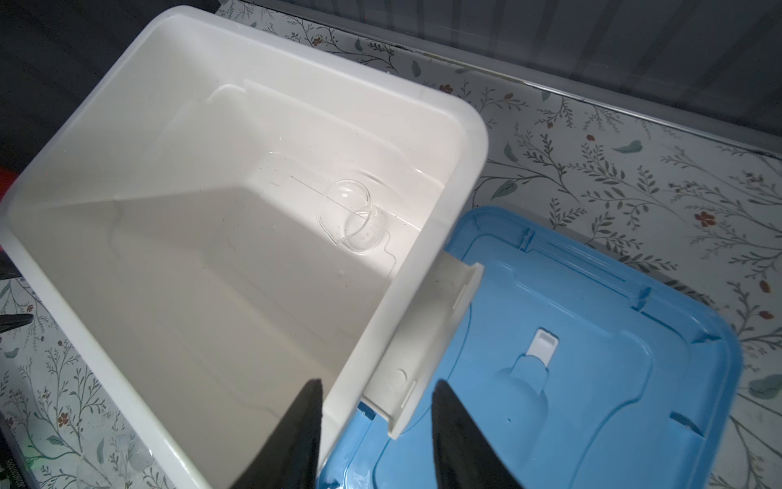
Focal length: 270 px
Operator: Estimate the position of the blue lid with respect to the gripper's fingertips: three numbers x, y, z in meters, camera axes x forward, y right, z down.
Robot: (0.136, 0.204, 0.092)
